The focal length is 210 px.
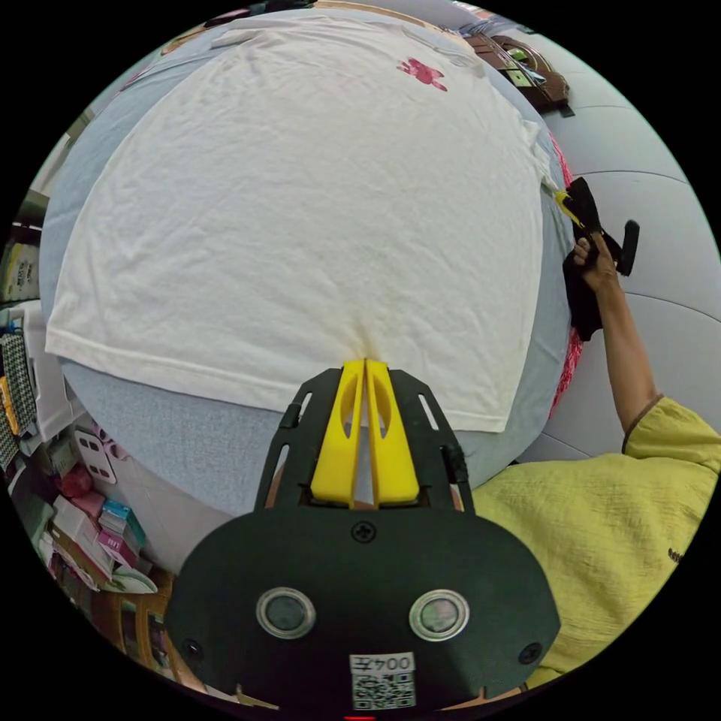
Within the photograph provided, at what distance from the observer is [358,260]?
172mm

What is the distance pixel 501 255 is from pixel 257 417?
355mm

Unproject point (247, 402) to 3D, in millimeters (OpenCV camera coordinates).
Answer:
(-98, 29, 163)

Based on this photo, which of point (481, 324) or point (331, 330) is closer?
point (331, 330)

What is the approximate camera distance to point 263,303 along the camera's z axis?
15.2cm

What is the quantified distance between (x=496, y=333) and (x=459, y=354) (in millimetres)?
81

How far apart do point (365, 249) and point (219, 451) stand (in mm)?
229

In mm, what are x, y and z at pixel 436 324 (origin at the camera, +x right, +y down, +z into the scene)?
(79, -47, 217)

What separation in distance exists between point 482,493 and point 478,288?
0.371 meters

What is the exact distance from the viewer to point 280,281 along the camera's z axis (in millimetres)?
153

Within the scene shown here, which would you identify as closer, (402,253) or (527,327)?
(402,253)

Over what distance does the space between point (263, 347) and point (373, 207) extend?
0.159m

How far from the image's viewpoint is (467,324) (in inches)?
9.23

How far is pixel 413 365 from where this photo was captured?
217 millimetres

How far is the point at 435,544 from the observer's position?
4.2 centimetres

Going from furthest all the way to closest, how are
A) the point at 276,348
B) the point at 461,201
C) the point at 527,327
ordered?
the point at 527,327 > the point at 461,201 > the point at 276,348

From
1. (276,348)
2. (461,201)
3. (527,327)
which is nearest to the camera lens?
(276,348)

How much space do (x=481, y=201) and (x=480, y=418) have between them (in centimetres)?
31.0

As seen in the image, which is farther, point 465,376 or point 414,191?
point 465,376

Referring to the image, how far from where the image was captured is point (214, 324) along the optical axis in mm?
140

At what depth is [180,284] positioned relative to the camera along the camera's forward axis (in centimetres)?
12.1

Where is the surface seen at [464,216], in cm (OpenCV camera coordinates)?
(12.2, -18.2, 20.0)

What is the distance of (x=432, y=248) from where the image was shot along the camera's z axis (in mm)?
195
